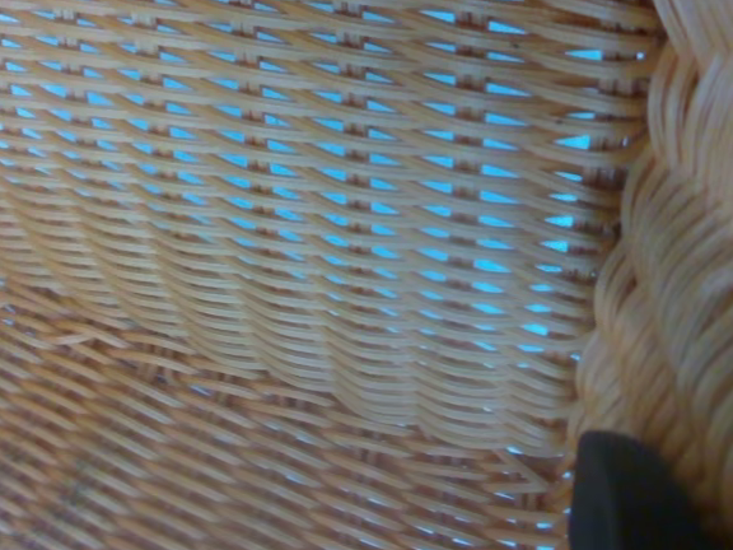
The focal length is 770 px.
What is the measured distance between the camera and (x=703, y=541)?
0.086 metres

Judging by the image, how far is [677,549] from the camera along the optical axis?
8.4cm

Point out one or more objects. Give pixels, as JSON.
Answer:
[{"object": "brown basket", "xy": [274, 220]}]

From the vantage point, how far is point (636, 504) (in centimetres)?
9.5

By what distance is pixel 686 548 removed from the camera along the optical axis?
84mm
